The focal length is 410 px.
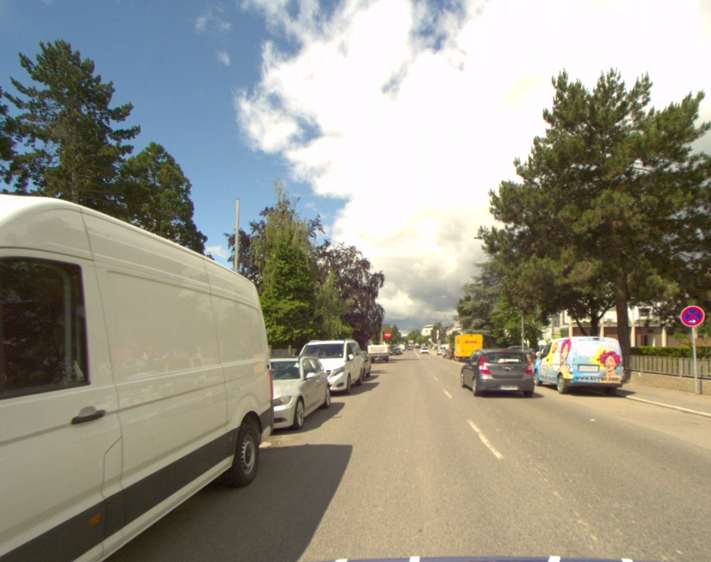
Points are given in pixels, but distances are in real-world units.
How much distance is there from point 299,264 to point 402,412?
1613cm

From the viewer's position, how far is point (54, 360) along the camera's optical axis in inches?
100

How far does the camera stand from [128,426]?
2892mm

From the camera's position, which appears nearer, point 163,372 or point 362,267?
point 163,372

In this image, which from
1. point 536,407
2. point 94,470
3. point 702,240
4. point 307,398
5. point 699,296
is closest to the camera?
point 94,470

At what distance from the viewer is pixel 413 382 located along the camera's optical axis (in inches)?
717

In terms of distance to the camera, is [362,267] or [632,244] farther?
[362,267]

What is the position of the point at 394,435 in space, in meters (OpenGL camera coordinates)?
(0.75, -2.90, -7.45)

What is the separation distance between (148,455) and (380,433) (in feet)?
17.4

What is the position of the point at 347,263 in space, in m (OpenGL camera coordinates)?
(-0.44, 1.74, -48.43)

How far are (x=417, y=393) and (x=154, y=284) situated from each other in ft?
37.9

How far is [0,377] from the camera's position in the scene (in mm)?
2533

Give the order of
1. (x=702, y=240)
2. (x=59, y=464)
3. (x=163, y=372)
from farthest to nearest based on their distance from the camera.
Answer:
(x=702, y=240) > (x=163, y=372) > (x=59, y=464)

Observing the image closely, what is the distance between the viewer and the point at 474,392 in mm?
13024

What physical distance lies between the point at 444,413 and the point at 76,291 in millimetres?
8290

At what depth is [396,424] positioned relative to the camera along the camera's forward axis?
27.7 feet

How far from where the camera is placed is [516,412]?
30.3 ft

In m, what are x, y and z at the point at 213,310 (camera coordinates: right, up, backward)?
(-1.40, -0.33, -4.50)

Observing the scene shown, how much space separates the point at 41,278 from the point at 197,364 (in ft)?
5.34

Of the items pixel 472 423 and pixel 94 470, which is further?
pixel 472 423

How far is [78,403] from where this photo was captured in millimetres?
2600

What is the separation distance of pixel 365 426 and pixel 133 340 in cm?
622

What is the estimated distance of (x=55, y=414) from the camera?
2.54 metres
